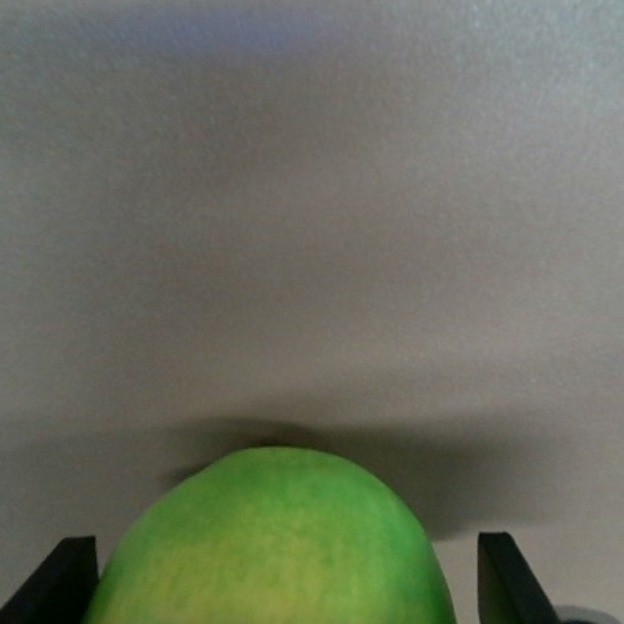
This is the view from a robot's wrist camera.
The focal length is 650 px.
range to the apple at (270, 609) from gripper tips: 0.061 m
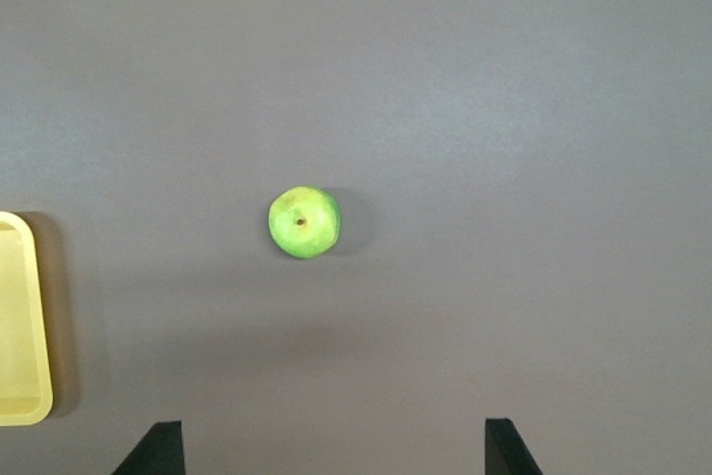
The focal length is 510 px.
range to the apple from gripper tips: 0.399 m
